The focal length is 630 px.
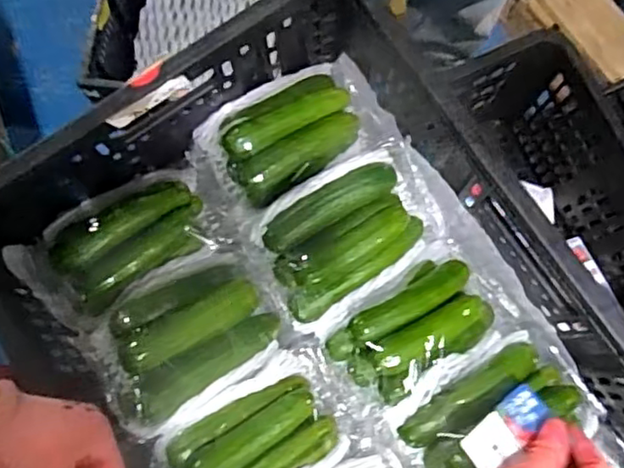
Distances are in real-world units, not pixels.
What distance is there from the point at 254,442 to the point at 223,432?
3.2cm

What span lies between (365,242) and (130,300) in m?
0.218

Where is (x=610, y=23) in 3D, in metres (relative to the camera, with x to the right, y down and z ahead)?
(0.580, -0.409, 1.215)

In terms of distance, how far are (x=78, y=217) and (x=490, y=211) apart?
0.373 meters

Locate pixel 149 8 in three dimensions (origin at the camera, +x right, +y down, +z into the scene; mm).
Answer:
(-349, -486, 1347)

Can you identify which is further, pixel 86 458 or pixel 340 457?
pixel 340 457

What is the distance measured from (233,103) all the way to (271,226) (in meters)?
0.132

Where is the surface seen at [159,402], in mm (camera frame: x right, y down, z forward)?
(-130, 144, 535)

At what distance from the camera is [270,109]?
22.90 inches

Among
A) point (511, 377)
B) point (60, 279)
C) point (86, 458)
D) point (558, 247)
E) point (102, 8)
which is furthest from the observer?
point (102, 8)

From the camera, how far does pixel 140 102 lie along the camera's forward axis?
1.675 feet

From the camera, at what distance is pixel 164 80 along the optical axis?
19.94 inches

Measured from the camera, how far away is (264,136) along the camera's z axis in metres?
0.575

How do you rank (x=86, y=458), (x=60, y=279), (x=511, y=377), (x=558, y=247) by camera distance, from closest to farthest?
(x=86, y=458), (x=558, y=247), (x=511, y=377), (x=60, y=279)

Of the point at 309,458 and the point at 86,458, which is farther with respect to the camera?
the point at 309,458

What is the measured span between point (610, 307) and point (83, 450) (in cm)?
37.9

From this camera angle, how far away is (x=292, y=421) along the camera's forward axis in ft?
1.730

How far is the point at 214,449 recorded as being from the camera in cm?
51.0

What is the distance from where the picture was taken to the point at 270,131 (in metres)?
0.576

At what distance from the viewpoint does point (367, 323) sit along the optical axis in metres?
0.548

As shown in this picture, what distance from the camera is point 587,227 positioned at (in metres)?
0.936

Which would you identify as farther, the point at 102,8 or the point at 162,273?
the point at 102,8

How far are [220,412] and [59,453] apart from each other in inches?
7.06
